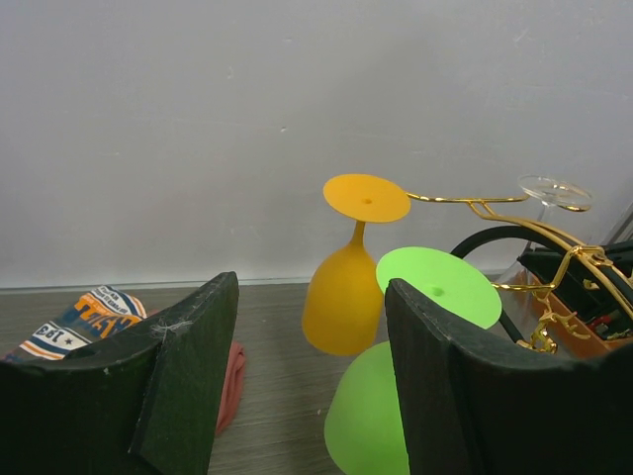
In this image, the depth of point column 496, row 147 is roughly 58 cm.
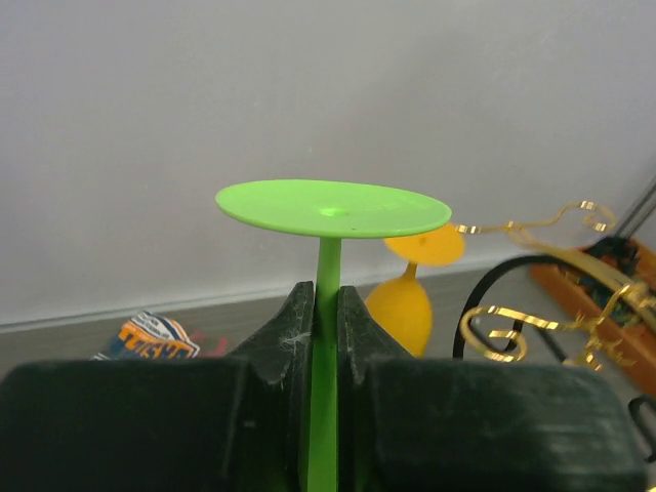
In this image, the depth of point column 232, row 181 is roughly 49 cm.
